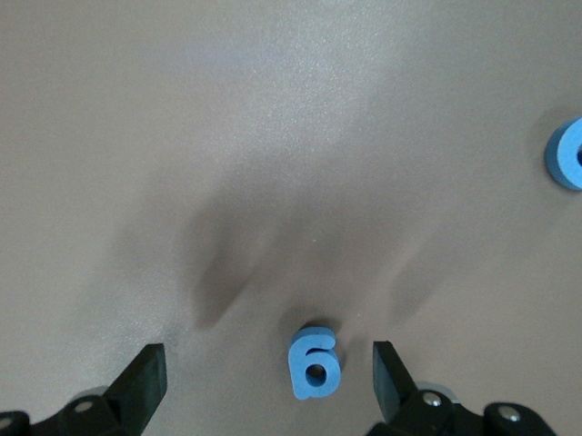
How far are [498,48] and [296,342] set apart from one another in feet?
0.530

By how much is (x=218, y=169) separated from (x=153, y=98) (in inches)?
1.67

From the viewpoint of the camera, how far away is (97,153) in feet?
0.522

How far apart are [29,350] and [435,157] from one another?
218mm

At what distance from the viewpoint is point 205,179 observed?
16.2 centimetres

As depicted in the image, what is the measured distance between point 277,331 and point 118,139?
0.386 ft

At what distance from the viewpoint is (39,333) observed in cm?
17.2

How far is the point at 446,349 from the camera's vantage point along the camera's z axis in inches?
6.92

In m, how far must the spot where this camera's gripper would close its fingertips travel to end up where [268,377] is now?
0.025

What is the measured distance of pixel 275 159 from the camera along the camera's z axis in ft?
0.529

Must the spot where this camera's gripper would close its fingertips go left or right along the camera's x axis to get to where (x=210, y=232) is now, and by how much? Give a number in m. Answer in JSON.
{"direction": "left", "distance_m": 0.028}

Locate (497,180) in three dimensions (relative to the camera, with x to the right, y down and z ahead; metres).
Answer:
(0.096, -0.018, 0.163)

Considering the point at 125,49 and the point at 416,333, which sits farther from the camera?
the point at 416,333

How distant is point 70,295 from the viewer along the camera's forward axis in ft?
0.555

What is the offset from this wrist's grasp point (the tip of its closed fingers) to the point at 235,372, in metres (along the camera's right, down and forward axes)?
(-0.019, 0.018, 0.013)

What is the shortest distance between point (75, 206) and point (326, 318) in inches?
5.13

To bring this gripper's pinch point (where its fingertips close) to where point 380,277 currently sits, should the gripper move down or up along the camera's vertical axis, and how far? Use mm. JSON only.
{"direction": "up", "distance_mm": 32}

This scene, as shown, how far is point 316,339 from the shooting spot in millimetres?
166

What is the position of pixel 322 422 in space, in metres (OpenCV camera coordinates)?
(0.015, 0.106, 0.182)

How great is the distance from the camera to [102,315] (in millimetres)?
171

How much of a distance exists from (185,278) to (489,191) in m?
0.150

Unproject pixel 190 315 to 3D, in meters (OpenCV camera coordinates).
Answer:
(-0.050, 0.047, 0.172)

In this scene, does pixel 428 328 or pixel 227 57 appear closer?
pixel 227 57

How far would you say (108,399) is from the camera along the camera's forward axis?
0.366 ft
